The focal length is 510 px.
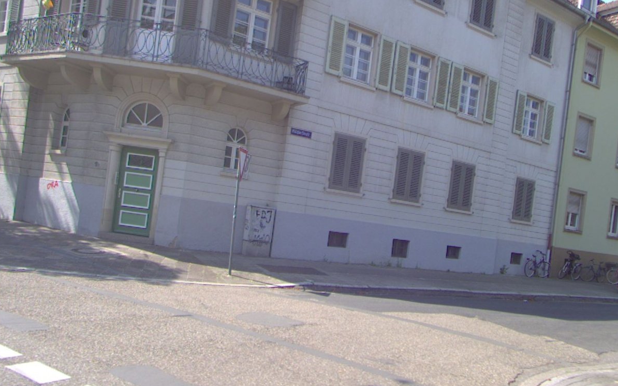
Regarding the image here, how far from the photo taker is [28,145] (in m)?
15.5

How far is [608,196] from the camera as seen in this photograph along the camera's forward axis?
23707mm

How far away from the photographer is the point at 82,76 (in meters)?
14.1

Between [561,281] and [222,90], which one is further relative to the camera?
[561,281]

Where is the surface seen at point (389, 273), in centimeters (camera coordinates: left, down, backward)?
(-243, 234, -1519)

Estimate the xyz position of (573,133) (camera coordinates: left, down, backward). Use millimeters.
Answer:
(-11716, -2543, -22173)

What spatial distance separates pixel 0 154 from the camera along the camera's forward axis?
15996mm

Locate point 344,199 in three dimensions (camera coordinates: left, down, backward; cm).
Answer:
(-114, 22, -1607)

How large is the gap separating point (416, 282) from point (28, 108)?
40.2ft

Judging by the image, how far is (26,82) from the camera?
14.9 metres

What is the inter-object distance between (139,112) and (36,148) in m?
3.06

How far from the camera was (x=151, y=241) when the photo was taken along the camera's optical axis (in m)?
13.7

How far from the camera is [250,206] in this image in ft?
47.5

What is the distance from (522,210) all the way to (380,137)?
26.0 ft

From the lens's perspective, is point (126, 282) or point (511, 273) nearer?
point (126, 282)

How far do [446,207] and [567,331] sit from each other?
29.9ft

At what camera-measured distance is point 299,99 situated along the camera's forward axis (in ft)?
46.7

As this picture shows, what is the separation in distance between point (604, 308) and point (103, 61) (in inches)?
598

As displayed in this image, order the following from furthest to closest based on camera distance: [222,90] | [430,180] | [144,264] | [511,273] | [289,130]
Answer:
[511,273], [430,180], [289,130], [222,90], [144,264]

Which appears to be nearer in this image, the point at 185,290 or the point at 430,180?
the point at 185,290

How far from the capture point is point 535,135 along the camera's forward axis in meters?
21.2

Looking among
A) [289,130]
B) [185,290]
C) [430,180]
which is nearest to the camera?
[185,290]

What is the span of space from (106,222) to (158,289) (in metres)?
5.67
